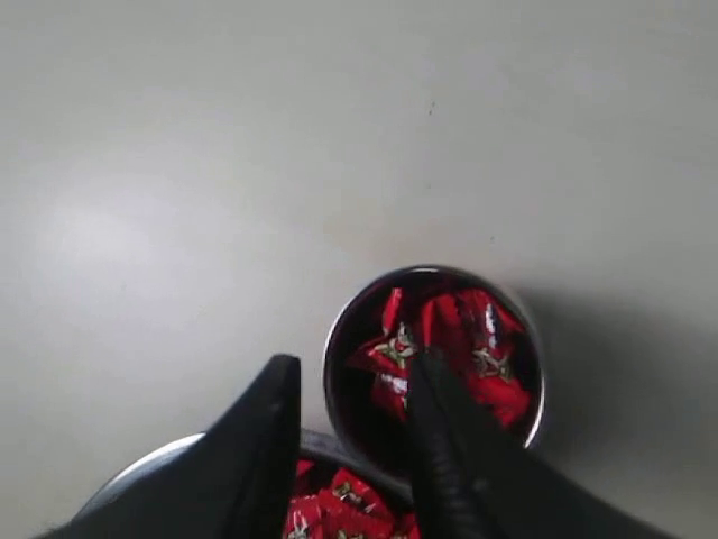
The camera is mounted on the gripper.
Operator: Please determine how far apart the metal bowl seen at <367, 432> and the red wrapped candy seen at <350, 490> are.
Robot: approx. 0.057 m
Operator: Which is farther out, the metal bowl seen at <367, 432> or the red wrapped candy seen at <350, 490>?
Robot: the red wrapped candy
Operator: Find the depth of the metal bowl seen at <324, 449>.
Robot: approx. 0.210 m
